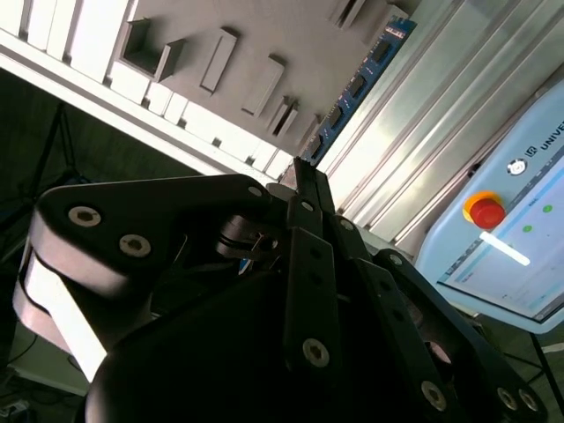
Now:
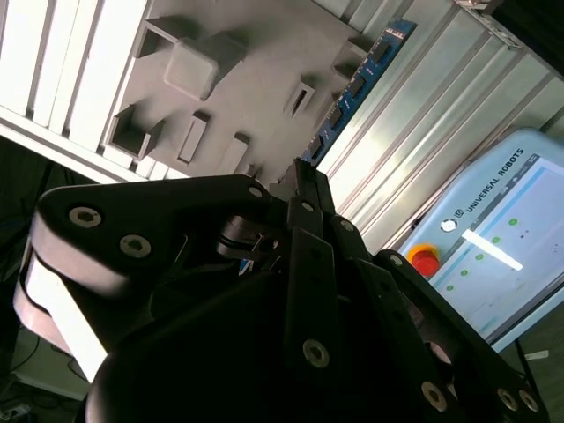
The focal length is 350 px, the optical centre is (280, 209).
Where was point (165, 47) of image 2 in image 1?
out of view
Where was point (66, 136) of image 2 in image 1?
[67, 62]
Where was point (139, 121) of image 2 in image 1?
[155, 39]
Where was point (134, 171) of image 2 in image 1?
[146, 107]
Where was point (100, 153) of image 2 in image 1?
[108, 85]
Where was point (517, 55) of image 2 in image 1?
out of view
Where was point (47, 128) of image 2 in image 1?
[44, 52]
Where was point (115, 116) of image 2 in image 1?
[129, 23]
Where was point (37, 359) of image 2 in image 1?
[35, 353]
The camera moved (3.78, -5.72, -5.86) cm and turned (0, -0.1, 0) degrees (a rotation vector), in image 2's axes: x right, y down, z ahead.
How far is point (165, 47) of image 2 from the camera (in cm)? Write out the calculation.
Match in image 1: out of view, so can't triangulate
Estimated depth ≈ 32.6 cm
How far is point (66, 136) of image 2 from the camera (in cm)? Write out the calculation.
Match in image 1: (67, 62)
Lens distortion: small
Corrected for the turn = (67, 62) rotated by (0, 0.1, 0) degrees = (68, 62)
Parallax in y = 62 − 136 = -74 px
Pixels from centre = 62 − 209 = -147 px
Depth = (focal length × move down − pixels from centre × move ahead) ÷ parallax = (350 × (-5.72) − (-147) × (-5.86)) ÷ (-74) = (-2002 − 861.42) ÷ (-74) = -2863.42 ÷ (-74) = 38.7 cm
